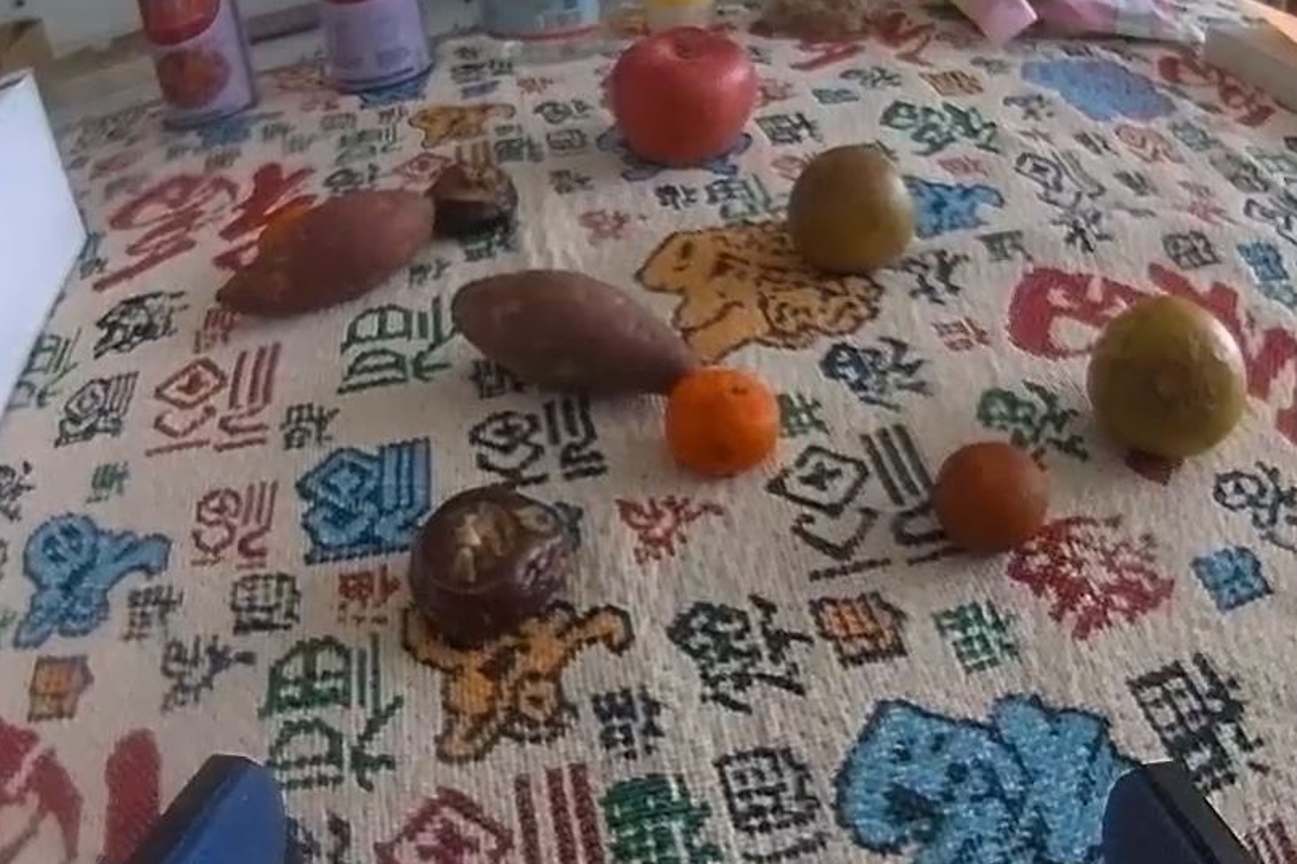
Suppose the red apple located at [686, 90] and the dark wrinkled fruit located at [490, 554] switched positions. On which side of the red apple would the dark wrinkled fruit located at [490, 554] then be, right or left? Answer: right
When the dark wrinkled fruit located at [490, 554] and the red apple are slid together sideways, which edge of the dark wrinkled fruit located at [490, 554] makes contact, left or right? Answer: right
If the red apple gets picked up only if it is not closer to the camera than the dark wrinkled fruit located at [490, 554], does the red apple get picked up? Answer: yes
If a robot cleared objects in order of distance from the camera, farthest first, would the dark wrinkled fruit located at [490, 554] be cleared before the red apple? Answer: no
